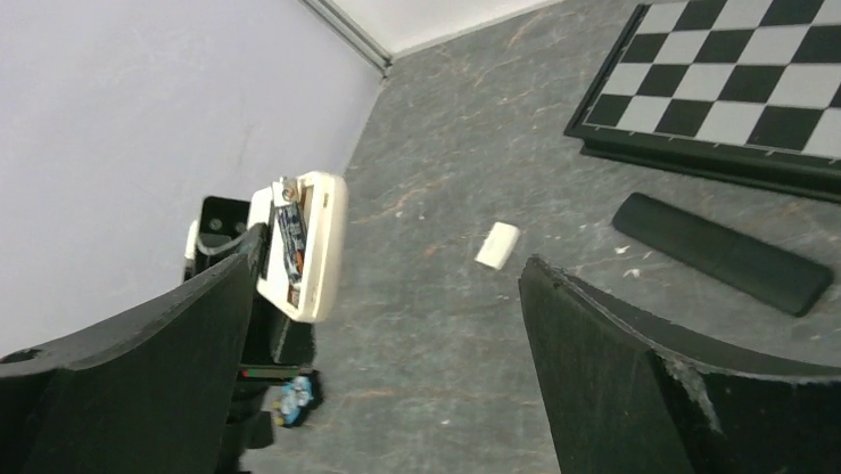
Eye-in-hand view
The black remote seen at column 722, row 254 and the dark battery seen at column 290, row 236: distance? Around 330 millimetres
Which is nearest the camera out of the black remote seen at column 722, row 254 and the dark battery seen at column 290, row 236? The dark battery
Could you tell me the width of the black remote seen at column 722, row 254? Around 39 millimetres
